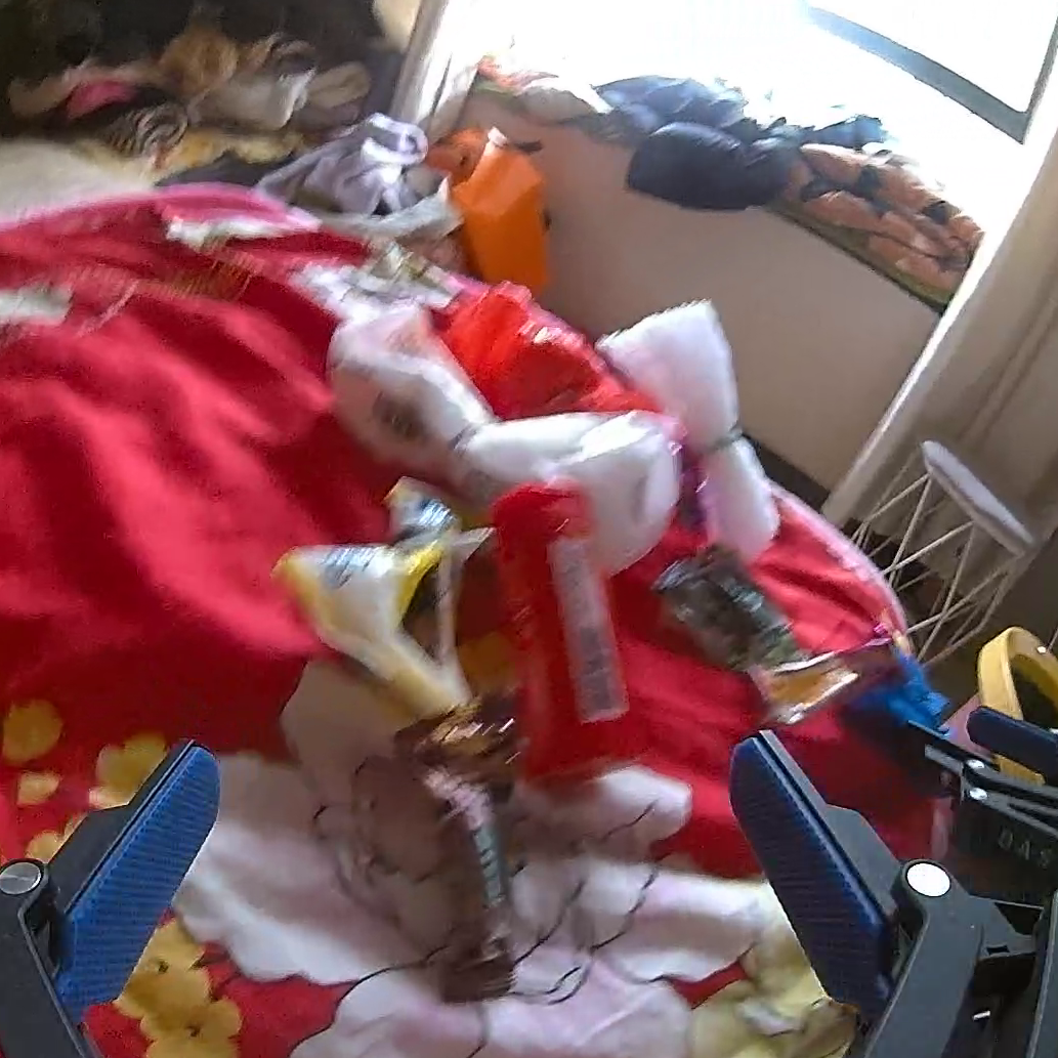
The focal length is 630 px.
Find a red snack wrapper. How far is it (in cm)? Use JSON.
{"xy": [577, 717], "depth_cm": 17.3}
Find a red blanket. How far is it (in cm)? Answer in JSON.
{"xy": [58, 449], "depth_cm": 21.8}
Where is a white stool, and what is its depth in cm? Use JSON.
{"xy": [940, 527], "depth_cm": 101.9}
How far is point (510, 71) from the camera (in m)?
1.424
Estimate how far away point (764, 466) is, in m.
1.525
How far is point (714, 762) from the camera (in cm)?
21.8
